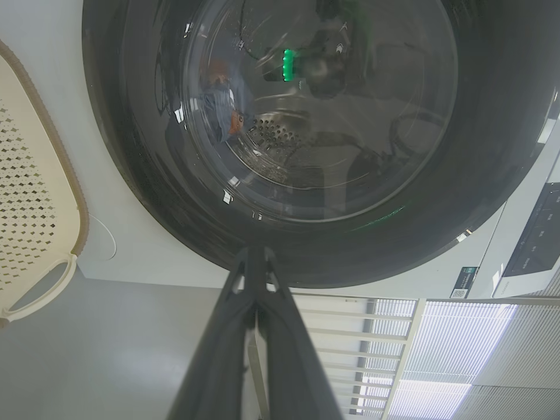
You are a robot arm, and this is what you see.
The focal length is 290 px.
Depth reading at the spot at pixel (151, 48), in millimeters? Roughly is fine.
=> 265
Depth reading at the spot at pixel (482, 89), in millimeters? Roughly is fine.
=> 270
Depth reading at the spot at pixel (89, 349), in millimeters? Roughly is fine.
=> 536
